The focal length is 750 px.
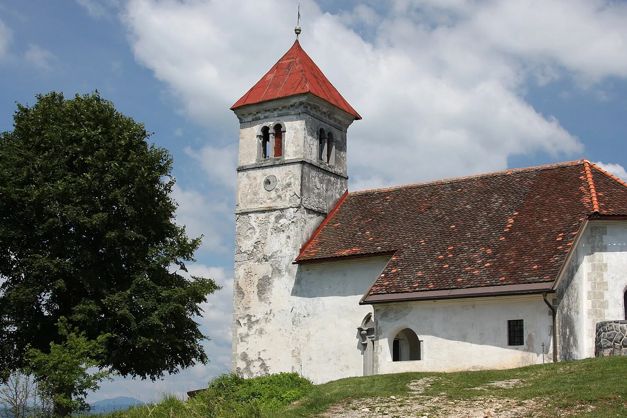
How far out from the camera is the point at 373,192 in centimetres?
3174

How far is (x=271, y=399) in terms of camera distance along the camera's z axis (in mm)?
19012

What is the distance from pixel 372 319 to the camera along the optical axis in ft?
85.6

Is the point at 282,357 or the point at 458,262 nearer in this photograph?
the point at 458,262

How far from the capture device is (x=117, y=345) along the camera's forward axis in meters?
27.5

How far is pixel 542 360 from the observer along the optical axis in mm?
21339

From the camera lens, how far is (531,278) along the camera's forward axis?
21463 mm

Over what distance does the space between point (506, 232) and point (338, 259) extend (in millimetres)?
6450

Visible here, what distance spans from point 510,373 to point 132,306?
1398cm

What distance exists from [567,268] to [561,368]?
3807 millimetres

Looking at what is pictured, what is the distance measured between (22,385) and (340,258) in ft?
39.1

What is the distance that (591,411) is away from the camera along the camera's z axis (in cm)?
1439

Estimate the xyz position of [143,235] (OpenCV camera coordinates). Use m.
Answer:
(-6.52, 1.02, 28.79)

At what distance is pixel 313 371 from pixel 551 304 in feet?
33.7

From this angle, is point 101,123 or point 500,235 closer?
point 500,235

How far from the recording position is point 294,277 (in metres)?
29.1

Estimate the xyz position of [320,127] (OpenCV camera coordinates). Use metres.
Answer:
(0.33, -3.48, 32.18)

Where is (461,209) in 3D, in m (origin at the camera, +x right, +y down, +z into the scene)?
(5.47, 0.02, 27.46)

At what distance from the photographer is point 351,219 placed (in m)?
30.2

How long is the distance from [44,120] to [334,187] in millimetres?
11933

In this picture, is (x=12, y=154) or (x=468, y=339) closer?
(x=468, y=339)
